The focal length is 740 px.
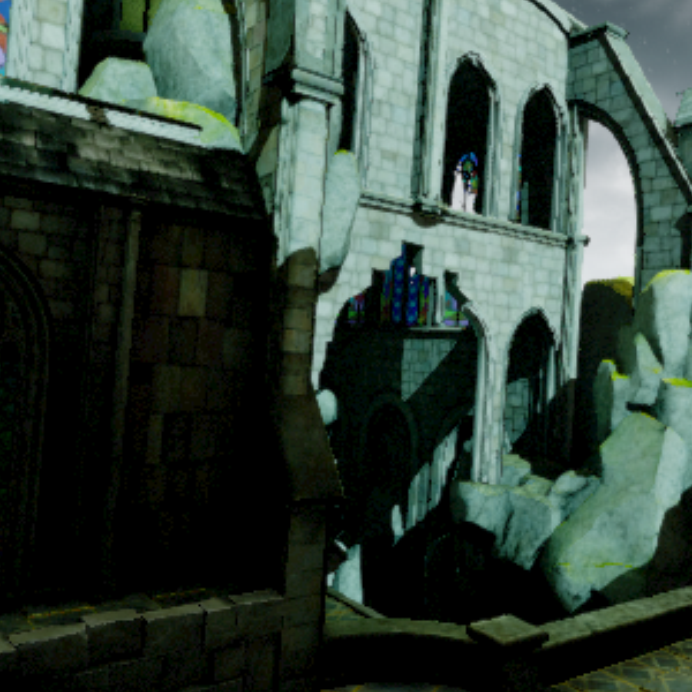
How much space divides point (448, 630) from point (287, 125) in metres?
8.71

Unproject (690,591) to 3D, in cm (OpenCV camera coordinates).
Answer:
(721, 511, 1465)

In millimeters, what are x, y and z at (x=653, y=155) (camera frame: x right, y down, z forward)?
(8535, -5252, 19282)

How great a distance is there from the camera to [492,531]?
19876mm

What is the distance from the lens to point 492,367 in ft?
67.0

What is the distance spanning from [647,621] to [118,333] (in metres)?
10.4

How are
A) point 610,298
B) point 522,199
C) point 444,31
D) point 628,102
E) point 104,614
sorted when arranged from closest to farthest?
point 104,614
point 444,31
point 628,102
point 610,298
point 522,199

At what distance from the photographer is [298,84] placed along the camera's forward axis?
11.9 metres

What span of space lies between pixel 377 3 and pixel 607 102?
7411 mm

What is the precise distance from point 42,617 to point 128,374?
336 cm

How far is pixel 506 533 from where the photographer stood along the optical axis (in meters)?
19.4

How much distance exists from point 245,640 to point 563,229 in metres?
15.9

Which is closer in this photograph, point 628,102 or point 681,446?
point 681,446

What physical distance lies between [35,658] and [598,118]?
19.3m

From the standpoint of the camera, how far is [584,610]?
16.6 m

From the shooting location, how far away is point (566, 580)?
1688 centimetres

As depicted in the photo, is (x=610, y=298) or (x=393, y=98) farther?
(x=610, y=298)

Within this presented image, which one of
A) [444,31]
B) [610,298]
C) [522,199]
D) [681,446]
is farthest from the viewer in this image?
[522,199]

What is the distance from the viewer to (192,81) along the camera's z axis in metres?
14.4

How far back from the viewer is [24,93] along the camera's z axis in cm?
1173

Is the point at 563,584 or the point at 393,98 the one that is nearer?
the point at 563,584

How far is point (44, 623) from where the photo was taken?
10151mm

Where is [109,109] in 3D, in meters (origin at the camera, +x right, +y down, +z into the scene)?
(-3.70, -3.82, 12.39)
